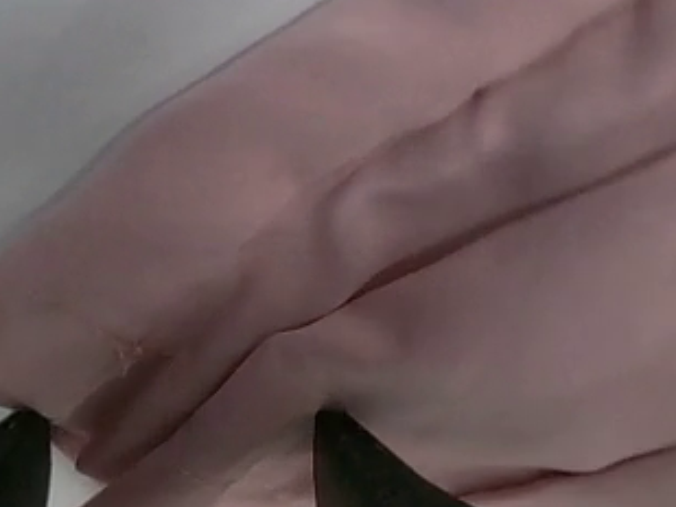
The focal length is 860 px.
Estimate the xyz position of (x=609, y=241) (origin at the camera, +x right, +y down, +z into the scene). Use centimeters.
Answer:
(4.3, -0.2, 14.6)

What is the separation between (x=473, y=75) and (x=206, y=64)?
0.040 meters

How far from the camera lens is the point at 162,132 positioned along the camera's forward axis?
128 millimetres

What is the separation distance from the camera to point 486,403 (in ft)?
0.499

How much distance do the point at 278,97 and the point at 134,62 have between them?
0.85 inches

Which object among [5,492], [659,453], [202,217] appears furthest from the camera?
[659,453]

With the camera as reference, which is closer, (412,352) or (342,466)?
(342,466)

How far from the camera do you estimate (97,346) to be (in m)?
0.140

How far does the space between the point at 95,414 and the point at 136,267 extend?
3.1 cm

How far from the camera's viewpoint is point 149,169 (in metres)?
0.129

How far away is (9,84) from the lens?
0.392ft

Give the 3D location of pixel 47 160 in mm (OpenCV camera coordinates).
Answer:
(-43, -14, 125)

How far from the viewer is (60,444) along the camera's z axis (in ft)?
0.492

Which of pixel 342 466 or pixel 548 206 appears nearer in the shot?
pixel 342 466

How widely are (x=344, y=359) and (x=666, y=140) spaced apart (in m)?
0.061

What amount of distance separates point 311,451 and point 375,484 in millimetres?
52

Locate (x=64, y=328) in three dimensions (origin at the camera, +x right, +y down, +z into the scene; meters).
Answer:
(-0.045, 0.012, 0.138)

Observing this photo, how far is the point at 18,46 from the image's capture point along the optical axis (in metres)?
0.118

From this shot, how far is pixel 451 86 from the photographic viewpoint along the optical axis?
0.133 metres

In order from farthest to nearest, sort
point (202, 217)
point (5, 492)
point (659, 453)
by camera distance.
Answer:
1. point (659, 453)
2. point (202, 217)
3. point (5, 492)

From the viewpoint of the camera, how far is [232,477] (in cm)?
15.3

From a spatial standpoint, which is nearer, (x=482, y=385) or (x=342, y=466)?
(x=342, y=466)
